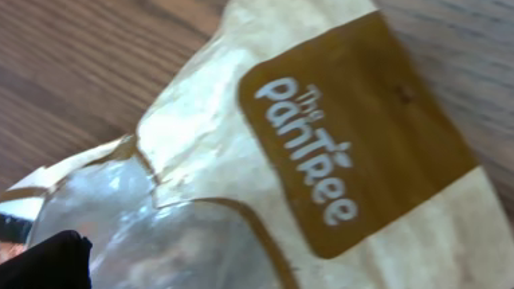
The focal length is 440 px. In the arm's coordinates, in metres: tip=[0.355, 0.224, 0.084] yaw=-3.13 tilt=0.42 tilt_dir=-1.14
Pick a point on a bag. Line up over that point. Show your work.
Bag: at (312, 112)
Spot straight below the gripper: (343, 202)
Gap right in the picture ≈ -0.013 m
Gap up in the picture ≈ 0.026 m
Picture right, in the arm's axes = (cos(yaw), sin(yaw)) = (cos(-3.13), sin(-3.13)) = (-1.000, -0.012)
Picture up, in the arm's axes = (-sin(yaw), cos(yaw)) = (0.012, -1.000)
Move = gap right × picture right + gap up × picture up = -0.013 × (-1.000, -0.012) + 0.026 × (0.012, -1.000) = (0.013, -0.026) m
Goal = tip + move = (0.355, 0.224) + (0.013, -0.026) = (0.368, 0.198) m
Length of the move = √(0.013² + (-0.026)²) = 0.029 m
Lined up already (within 0.02 m)? 0.029 ≥ 0.02, so no
